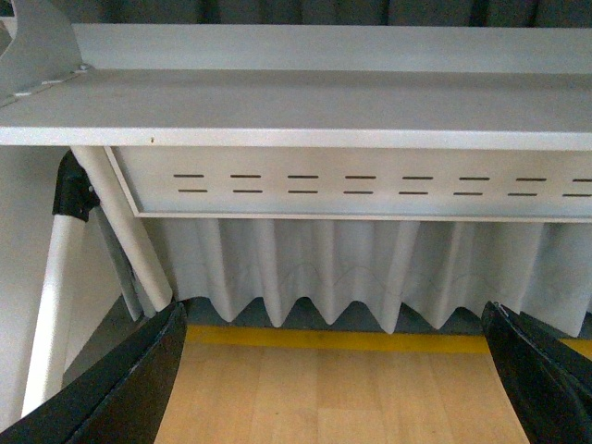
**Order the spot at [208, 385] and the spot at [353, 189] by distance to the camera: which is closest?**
the spot at [353, 189]

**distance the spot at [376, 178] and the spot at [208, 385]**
48.9 cm

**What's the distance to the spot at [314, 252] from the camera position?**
72.9 cm

